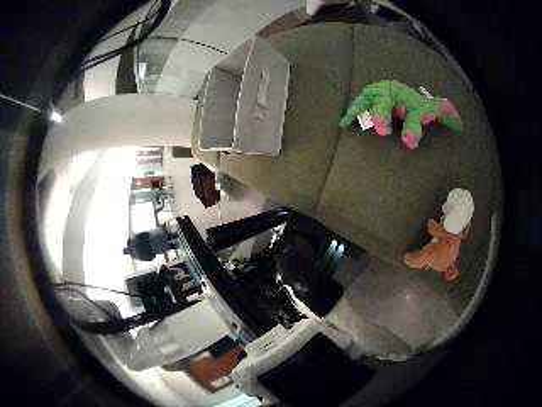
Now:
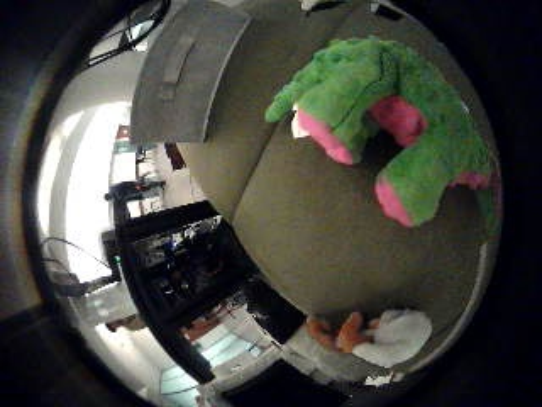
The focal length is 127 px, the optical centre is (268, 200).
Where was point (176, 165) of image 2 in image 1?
[208, 201]
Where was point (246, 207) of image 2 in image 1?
[332, 187]
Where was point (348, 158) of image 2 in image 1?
[386, 131]
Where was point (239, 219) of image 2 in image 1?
[325, 201]
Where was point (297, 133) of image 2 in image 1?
[362, 128]
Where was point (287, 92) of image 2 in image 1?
[353, 111]
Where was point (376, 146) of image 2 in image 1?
[392, 126]
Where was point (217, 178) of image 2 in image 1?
[297, 178]
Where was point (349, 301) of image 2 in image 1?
[420, 215]
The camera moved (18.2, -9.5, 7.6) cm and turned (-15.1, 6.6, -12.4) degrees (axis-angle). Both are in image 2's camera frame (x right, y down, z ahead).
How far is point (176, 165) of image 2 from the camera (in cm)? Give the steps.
Match in image 1: (208, 201)
Lens distortion: too large to triangulate
Depth ~ 108.3 cm
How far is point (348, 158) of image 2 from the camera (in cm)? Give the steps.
Match in image 1: (386, 131)
Lens distortion: too large to triangulate
Depth ~ 8.8 cm
